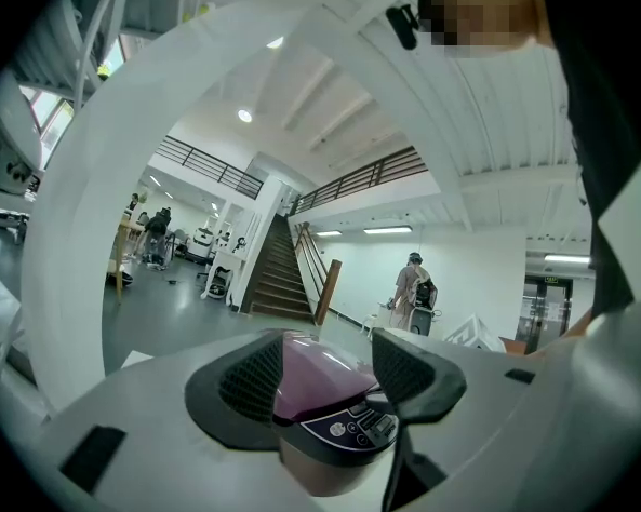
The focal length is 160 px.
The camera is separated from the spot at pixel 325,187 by 16.0ft.
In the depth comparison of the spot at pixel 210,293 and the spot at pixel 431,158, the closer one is the spot at pixel 431,158.
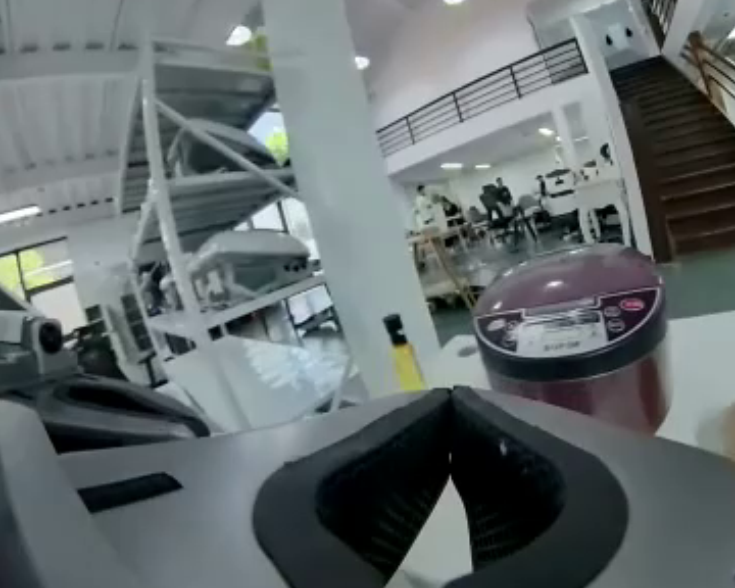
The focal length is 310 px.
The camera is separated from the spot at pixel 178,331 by 3.5ft.
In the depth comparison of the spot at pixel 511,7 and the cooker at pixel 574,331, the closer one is the cooker at pixel 574,331.
